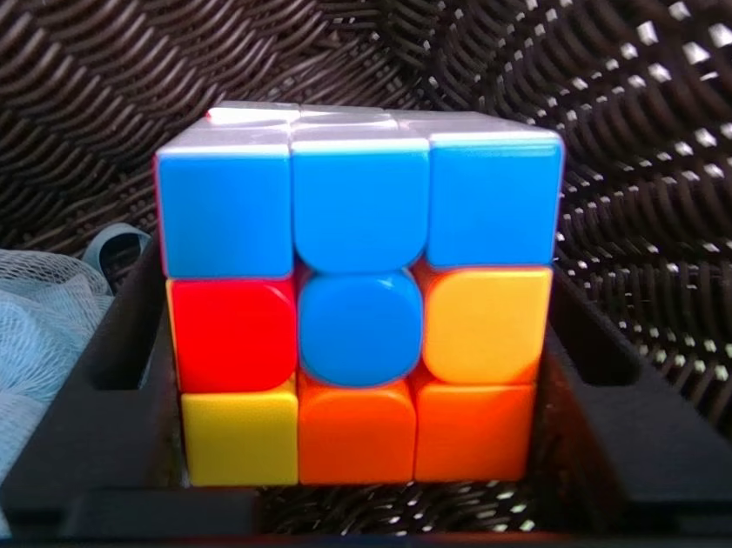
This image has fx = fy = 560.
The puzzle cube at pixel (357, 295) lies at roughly 8.7cm from the camera.
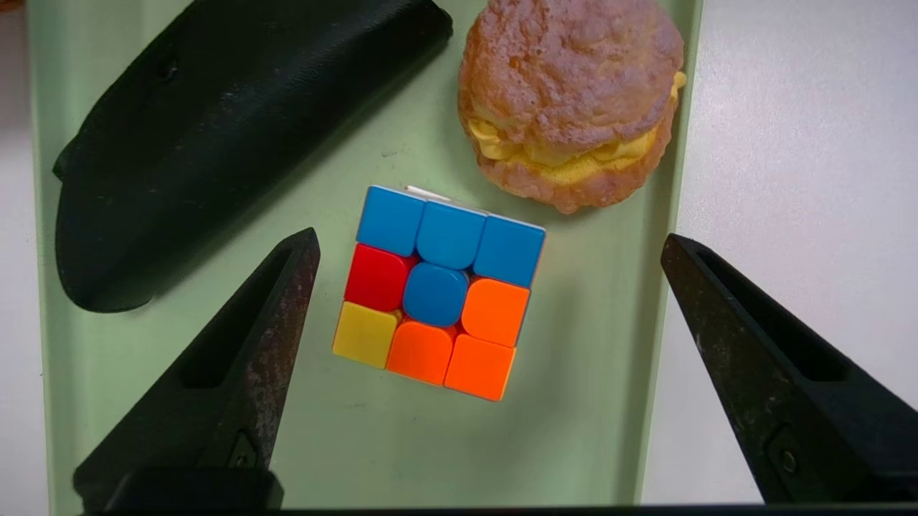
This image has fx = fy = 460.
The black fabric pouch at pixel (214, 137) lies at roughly 16.1cm from the camera.
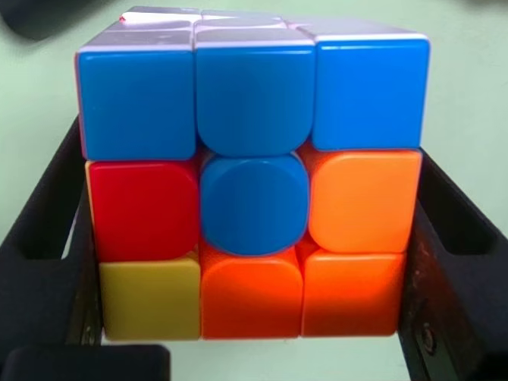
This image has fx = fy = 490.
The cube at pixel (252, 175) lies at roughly 8.7cm from the camera.
